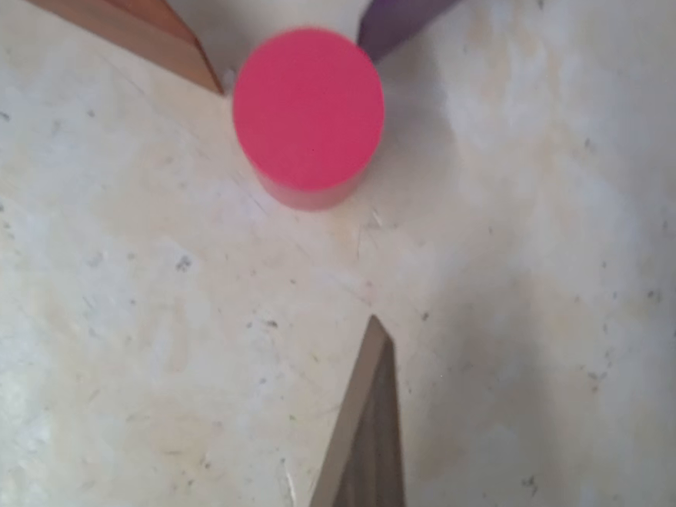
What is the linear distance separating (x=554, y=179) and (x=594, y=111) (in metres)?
0.02

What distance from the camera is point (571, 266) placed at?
13.7cm

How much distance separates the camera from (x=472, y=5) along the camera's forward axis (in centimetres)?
13.9

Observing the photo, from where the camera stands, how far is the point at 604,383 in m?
0.14

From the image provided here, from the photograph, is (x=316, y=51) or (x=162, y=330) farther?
(x=162, y=330)

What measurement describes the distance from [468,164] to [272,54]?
59 mm

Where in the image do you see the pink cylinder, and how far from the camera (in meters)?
(306,106), 0.106 meters

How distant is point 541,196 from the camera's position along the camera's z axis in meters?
0.14

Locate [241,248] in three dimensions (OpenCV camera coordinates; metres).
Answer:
(-0.025, -0.001, 0.134)

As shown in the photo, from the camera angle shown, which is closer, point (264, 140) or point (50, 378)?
point (264, 140)

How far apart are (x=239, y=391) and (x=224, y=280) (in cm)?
2.7

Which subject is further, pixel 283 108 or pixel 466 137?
pixel 466 137

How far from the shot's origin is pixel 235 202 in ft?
0.44

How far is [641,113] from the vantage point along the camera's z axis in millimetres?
140

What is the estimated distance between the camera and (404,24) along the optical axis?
12.6 centimetres

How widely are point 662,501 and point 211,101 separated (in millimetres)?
154

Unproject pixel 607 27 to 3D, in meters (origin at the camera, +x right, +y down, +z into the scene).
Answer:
(0.072, -0.056, 0.140)

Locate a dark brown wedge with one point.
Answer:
(352,495)

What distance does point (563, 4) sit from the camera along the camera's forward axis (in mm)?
140
